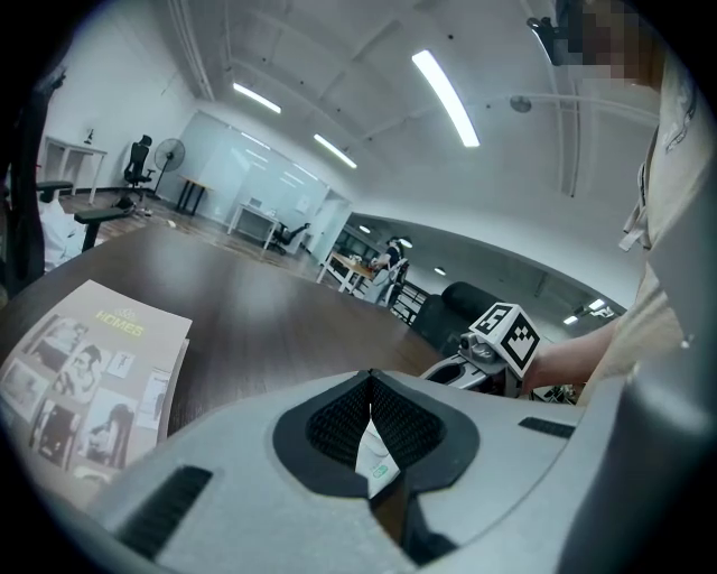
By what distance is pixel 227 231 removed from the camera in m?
3.068

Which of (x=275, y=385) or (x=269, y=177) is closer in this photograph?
(x=275, y=385)

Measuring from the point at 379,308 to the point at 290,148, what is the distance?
5.076 meters

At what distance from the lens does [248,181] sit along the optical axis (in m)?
3.401

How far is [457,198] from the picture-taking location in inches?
106.65

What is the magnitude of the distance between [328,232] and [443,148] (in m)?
4.096

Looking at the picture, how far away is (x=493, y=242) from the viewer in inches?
83.73

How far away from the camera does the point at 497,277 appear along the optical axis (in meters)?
4.212

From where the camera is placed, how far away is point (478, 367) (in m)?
0.183

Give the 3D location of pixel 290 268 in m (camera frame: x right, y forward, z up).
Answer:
(-1.538, 3.419, 0.400)

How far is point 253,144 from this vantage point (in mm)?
3067

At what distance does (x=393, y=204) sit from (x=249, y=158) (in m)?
3.881

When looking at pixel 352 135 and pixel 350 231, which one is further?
pixel 350 231

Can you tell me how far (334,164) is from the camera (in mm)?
4346

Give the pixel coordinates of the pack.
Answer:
(379, 457)

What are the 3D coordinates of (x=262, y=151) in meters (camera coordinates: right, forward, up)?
(-2.572, 3.274, 3.470)

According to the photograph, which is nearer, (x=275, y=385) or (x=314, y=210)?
(x=275, y=385)

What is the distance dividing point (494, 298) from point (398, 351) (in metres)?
0.597
